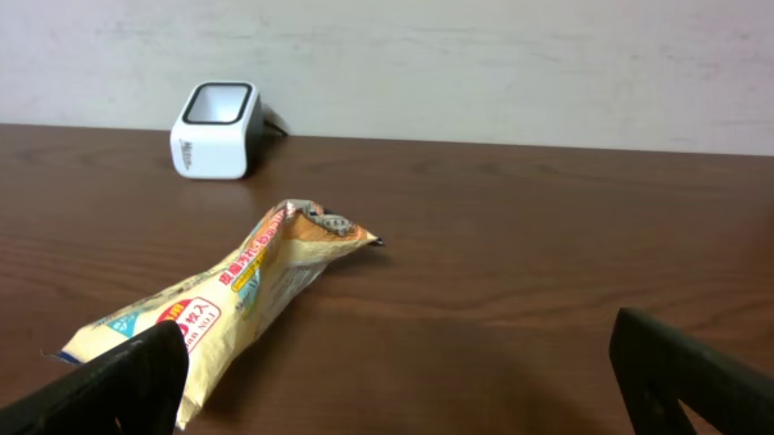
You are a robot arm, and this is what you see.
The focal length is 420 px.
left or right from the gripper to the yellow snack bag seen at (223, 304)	left
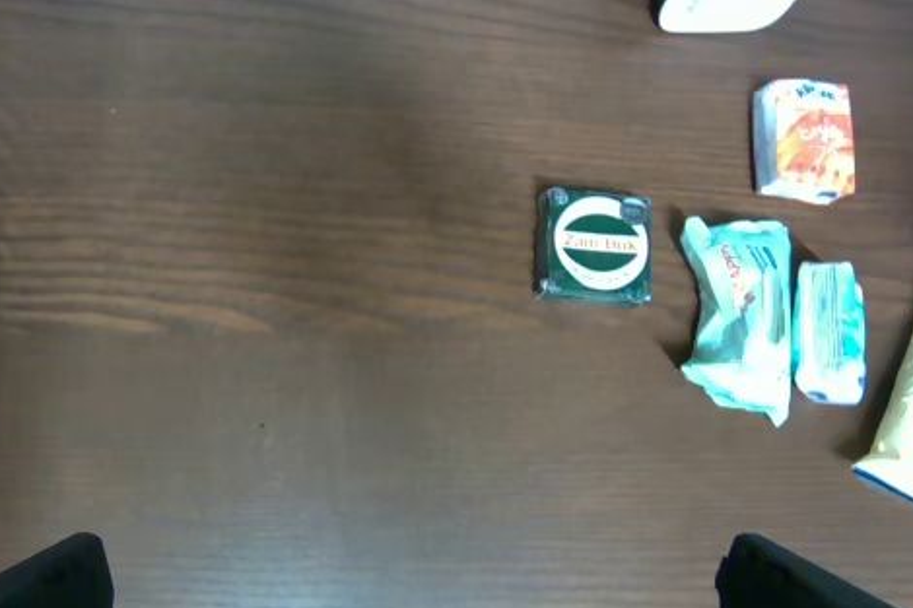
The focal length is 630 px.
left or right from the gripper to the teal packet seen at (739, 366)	right
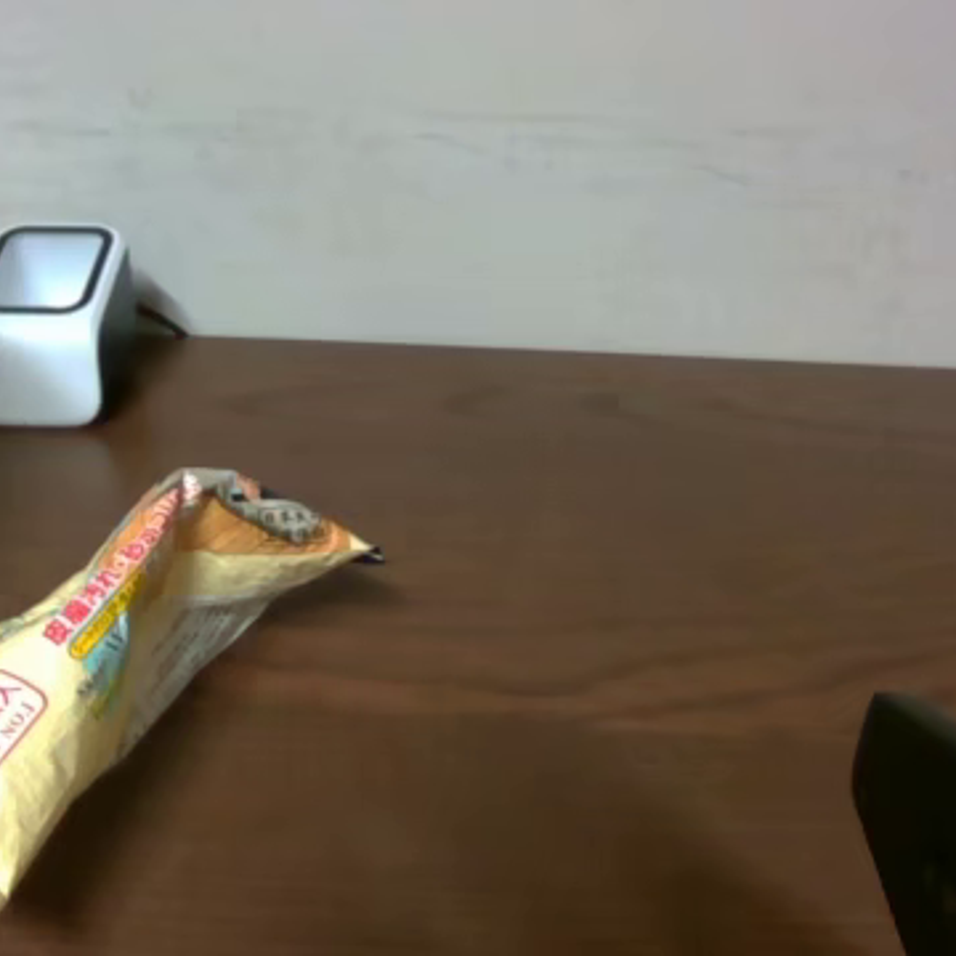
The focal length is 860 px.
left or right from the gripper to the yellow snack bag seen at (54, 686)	left
